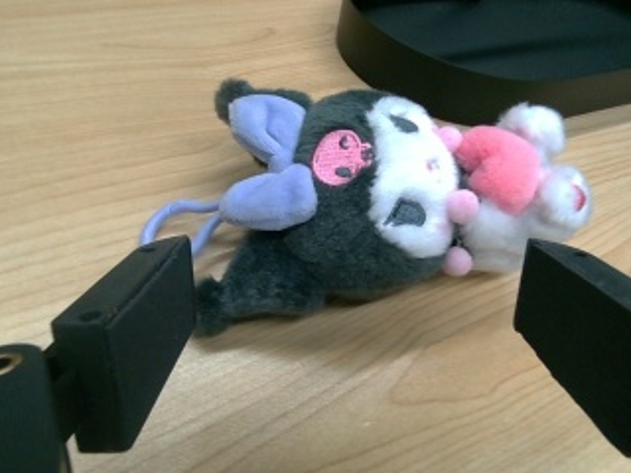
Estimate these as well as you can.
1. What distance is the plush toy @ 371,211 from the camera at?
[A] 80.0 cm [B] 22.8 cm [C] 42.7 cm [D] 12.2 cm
[D] 12.2 cm
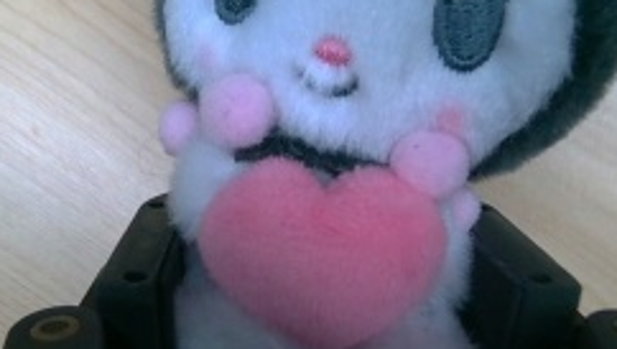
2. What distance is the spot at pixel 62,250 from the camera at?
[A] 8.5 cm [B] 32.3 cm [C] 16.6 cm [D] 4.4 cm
[C] 16.6 cm
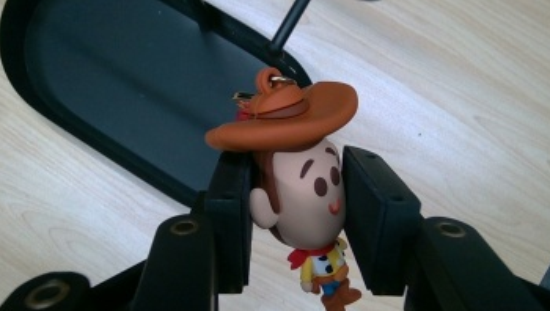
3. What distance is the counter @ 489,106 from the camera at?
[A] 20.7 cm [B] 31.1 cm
[B] 31.1 cm
